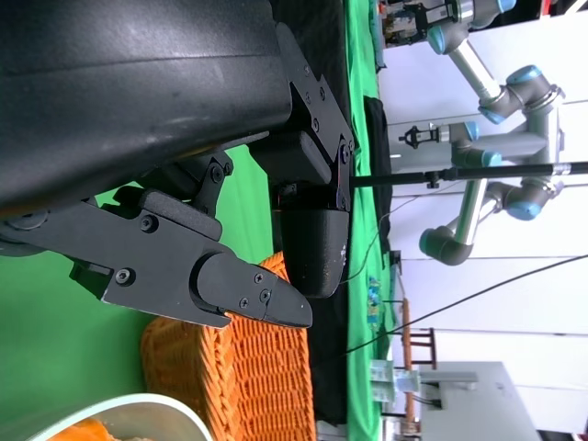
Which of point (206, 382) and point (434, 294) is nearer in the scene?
point (206, 382)

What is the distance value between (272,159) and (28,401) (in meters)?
0.20

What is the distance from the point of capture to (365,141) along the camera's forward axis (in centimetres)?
88.5

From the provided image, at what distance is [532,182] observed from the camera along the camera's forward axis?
1.41 metres

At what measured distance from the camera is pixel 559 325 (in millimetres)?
1720

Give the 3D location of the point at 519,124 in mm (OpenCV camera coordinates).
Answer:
(894, -394, 1459)

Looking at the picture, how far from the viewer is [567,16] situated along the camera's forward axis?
4.750 feet

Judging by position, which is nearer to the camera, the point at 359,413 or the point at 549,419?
the point at 359,413

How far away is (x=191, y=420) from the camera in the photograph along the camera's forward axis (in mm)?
184

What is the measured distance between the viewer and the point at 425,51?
1630 mm

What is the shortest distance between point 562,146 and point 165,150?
1.73 meters

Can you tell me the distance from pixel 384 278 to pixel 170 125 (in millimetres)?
1243

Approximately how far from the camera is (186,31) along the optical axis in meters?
0.07

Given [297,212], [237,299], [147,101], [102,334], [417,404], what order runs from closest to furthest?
1. [147,101]
2. [237,299]
3. [297,212]
4. [102,334]
5. [417,404]

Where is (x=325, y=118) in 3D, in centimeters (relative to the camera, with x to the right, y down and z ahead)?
(0.9, -3.5, 12.3)

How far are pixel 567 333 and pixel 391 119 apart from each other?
1.33 m

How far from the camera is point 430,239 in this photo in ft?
4.77

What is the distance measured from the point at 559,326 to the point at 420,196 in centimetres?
91.3

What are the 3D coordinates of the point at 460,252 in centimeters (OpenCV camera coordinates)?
(59.7, 11.6, 134.1)

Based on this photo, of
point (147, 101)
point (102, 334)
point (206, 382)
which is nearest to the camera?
point (147, 101)

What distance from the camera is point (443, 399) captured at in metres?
1.27

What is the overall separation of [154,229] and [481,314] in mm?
2021

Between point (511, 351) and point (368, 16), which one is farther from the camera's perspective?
point (511, 351)
